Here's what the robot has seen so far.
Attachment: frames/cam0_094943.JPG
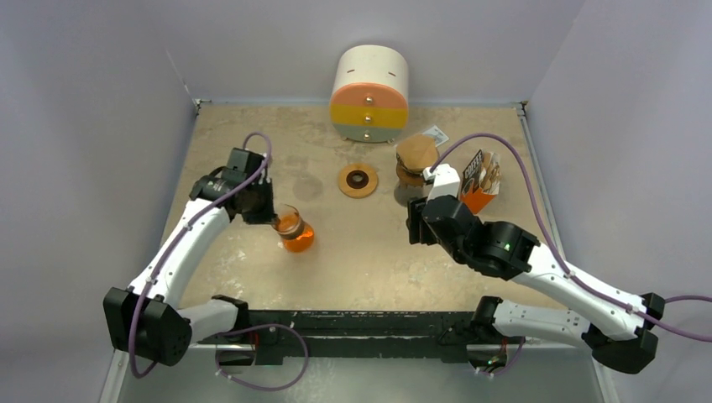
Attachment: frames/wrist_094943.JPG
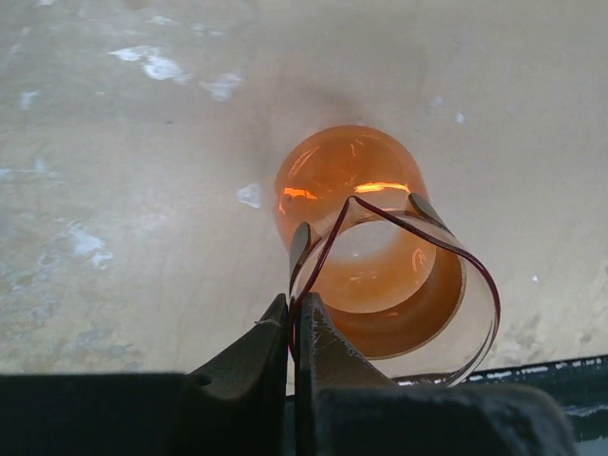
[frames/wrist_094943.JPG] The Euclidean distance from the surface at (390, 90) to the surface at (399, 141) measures 1.3 inches.
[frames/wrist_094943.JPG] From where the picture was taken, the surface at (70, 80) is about 9.1 inches away.
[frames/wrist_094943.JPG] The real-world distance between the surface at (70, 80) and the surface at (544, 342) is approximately 17.0 inches.
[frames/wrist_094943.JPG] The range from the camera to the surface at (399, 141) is 10.8 inches.
